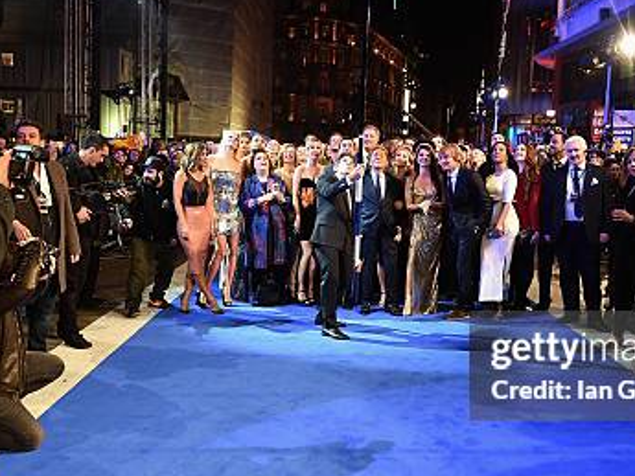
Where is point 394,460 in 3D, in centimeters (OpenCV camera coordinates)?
(47, 135, 470)

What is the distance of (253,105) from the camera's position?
54.4 meters

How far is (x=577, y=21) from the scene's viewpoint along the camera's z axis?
35796mm

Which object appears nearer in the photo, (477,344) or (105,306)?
(477,344)

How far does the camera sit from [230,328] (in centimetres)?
842

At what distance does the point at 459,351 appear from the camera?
7518 mm

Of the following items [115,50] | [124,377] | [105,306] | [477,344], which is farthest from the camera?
[115,50]

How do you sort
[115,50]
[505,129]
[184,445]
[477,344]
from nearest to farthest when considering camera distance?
[184,445], [477,344], [115,50], [505,129]

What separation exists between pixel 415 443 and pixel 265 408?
1.22 meters

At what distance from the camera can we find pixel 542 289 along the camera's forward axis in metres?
9.78

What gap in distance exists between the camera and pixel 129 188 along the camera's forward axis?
9265 millimetres

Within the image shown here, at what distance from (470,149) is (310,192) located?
2114 millimetres

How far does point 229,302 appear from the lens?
9755mm

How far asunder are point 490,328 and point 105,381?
14.0ft

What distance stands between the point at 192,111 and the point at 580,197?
32621mm

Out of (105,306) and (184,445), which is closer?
(184,445)

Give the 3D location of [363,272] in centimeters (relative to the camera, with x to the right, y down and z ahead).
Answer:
(57, 43, 962)

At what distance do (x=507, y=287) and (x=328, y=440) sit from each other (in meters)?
4.87

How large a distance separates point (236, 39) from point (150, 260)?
34713mm

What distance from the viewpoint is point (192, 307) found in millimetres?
9484

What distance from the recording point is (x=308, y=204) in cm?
996

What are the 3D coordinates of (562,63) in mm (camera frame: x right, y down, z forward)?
(12759, -9113, 39919)

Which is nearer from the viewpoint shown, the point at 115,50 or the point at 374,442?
the point at 374,442
